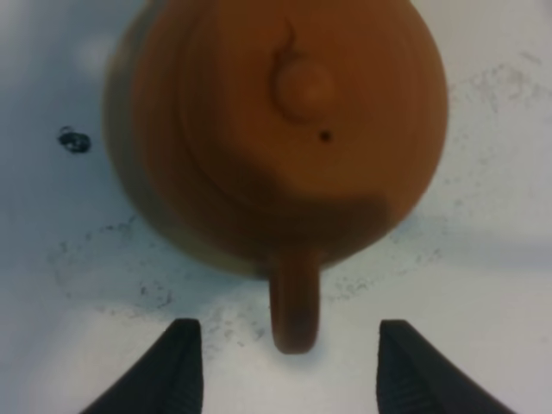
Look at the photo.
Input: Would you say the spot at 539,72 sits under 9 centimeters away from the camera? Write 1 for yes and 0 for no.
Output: 0
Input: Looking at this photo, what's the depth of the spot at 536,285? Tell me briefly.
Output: In this image, the depth of the spot at 536,285 is roughly 20.3 centimeters.
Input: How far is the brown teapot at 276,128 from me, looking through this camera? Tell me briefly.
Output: From the lens, the brown teapot at 276,128 is about 12.3 centimeters away.
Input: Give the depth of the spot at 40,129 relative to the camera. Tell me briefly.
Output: In camera coordinates, the spot at 40,129 has a depth of 18.4 centimeters.
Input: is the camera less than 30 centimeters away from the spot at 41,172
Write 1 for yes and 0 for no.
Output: 1
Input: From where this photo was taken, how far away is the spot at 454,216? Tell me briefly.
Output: From where the picture was taken, the spot at 454,216 is about 19.9 centimeters away.
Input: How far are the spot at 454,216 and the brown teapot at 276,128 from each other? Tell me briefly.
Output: Going straight from the spot at 454,216 to the brown teapot at 276,128 covers 10.5 centimeters.
